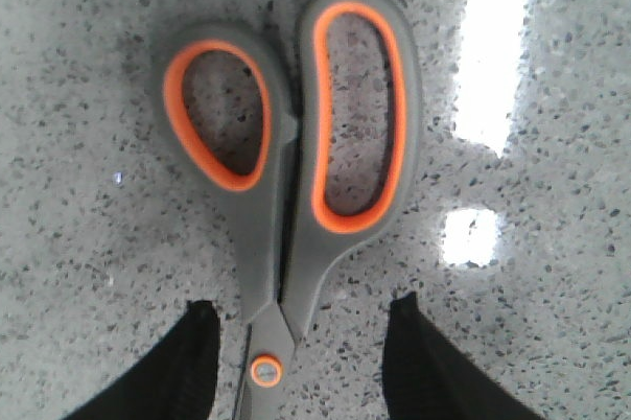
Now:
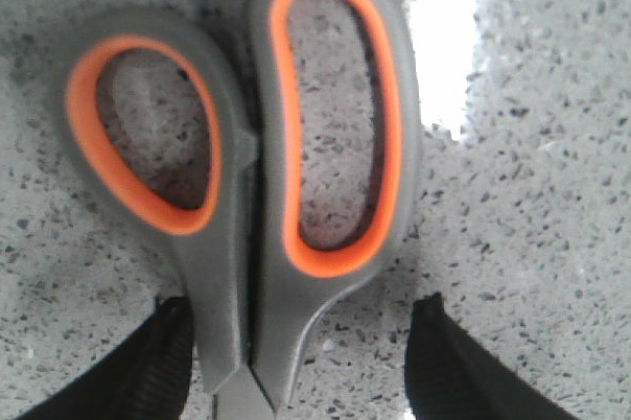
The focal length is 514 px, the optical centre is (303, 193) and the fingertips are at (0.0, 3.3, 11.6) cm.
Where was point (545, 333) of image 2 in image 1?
[520, 300]
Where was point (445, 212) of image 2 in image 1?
[441, 192]
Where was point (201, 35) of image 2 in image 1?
[262, 42]
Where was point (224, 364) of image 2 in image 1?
[259, 297]
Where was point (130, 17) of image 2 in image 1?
[212, 26]
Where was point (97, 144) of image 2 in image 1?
[180, 120]
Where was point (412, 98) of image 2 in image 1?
[416, 100]
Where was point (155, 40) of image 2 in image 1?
[229, 44]
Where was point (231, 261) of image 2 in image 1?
[271, 215]
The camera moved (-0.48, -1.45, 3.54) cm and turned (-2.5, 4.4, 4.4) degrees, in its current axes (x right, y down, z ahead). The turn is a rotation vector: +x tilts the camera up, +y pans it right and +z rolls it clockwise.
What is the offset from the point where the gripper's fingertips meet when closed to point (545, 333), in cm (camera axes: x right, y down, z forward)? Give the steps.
In image 1: (520, 300)
Lens distortion: small
Corrected for the turn = (520, 300) rotated by (2.5, -4.4, -4.4) degrees = (480, 259)
Parallax in y = 259 - 333 = -74 px
Pixels from centre = 259 - 193 = 66 px
Depth = (focal length * move down - pixels from centre * move ahead) / parallax = (514 * (-1.45) - 66 * 3.54) / (-74) = (-745.3 - 233.64) / (-74) = -978.94 / (-74) = 13.2 cm
Right of the camera = (x - centre x) * depth / focal length = (545 - 303) * 13.2 / 514 = 6.2 cm
Down from the camera = (y - centre y) * depth / focal length = (333 - 193) * 13.2 / 514 = 3.6 cm
Offset = (right, down, depth) - fingertips = (6.2, 3.6, 13.2) - (0.0, 3.3, 11.6) = (6.2, 0.3, 1.6) cm
Is that point where the fingertips would close? no
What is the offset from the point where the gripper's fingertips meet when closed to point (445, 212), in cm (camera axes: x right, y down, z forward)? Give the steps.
In image 1: (441, 192)
Lens distortion: small
Corrected for the turn = (441, 192) rotated by (2.5, -4.4, -4.4) degrees = (398, 161)
Parallax in y = 161 - 212 = -51 px
Pixels from centre = 161 - 193 = -32 px
Depth = (focal length * move down - pixels from centre * move ahead) / parallax = (514 * (-1.45) - (-32) * 3.54) / (-51) = (-745.3 - (-113.28)) / (-51) = -632.02 / (-51) = 12.4 cm
Right of the camera = (x - centre x) * depth / focal length = (445 - 303) * 12.4 / 514 = 3.4 cm
Down from the camera = (y - centre y) * depth / focal length = (212 - 193) * 12.4 / 514 = 0.5 cm
Offset = (right, down, depth) - fingertips = (3.4, 0.5, 12.4) - (0.0, 3.3, 11.6) = (3.4, -2.8, 0.8) cm
Is that point where the fingertips would close? no
